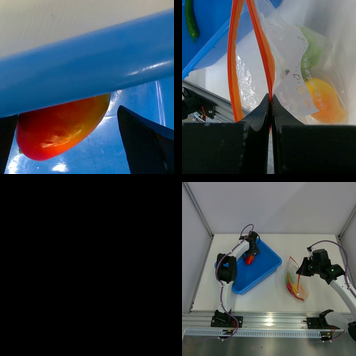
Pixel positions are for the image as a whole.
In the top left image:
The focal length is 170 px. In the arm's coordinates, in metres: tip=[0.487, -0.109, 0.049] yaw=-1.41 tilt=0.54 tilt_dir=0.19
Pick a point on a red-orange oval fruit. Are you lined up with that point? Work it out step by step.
Red-orange oval fruit: pixel (58, 129)
Where the gripper would land: (65, 107)
Offset right in the picture ≈ -0.004 m
Offset up in the picture ≈ -0.007 m
Picture right, in the arm's axes = (cos(yaw), sin(yaw)) = (cos(-1.41), sin(-1.41)) = (0.160, -0.987)
Picture up, in the arm's axes = (-sin(yaw), cos(yaw)) = (0.987, 0.160)
Move = offset right · picture right + offset up · picture up = -0.004 · (0.160, -0.987) + (-0.007) · (0.987, 0.160) = (-0.008, 0.003) m
Target = tip + move = (0.487, -0.109) + (-0.008, 0.003) = (0.479, -0.106) m
Length of the move = √((-0.008)² + 0.003²) = 0.009 m
Lined up (within 0.02 m)? 0.009 < 0.02, so yes
